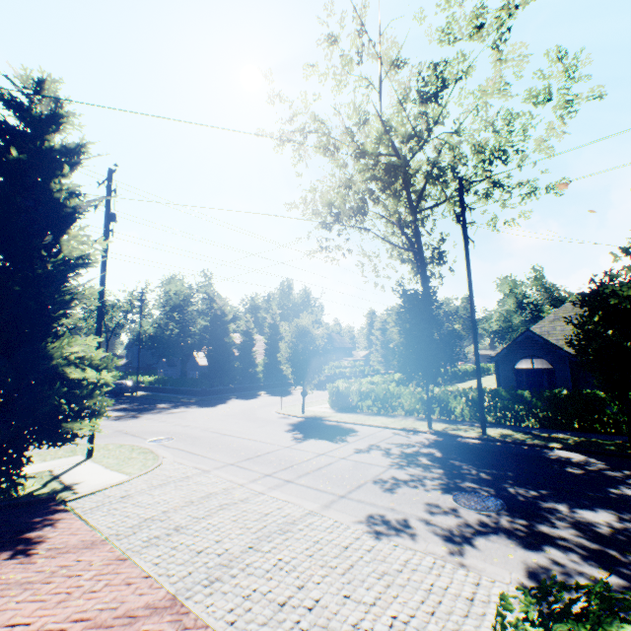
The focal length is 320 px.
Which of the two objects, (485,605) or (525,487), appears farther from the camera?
(525,487)

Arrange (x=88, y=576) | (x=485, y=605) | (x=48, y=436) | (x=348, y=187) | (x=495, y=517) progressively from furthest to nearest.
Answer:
(x=348, y=187)
(x=48, y=436)
(x=495, y=517)
(x=88, y=576)
(x=485, y=605)

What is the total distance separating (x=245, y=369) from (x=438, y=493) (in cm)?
3235

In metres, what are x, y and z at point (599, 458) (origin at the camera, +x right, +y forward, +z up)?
(9.53, 10.57, -4.81)

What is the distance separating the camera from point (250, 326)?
131ft

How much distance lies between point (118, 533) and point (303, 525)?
12.6ft

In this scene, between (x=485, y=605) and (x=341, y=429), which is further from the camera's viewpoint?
(x=341, y=429)

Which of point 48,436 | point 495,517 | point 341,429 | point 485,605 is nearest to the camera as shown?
point 485,605

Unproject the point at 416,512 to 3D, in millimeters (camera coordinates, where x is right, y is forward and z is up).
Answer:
(2292, 7156, -4461)

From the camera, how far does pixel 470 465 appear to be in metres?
10.1

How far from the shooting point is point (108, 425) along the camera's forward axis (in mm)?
18344

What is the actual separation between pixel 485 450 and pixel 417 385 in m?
4.04

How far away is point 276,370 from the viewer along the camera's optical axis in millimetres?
42219

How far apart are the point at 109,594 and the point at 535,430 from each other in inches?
641

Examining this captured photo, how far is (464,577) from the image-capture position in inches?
197

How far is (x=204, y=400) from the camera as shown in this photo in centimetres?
2869

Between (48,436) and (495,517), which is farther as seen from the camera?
(48,436)

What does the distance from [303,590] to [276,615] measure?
0.56m

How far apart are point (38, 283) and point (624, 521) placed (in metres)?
15.2

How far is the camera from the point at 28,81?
938cm

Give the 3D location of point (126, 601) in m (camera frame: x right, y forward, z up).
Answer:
(-2.74, 4.57, -4.15)

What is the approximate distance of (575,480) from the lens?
876cm

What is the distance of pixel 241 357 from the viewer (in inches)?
1505
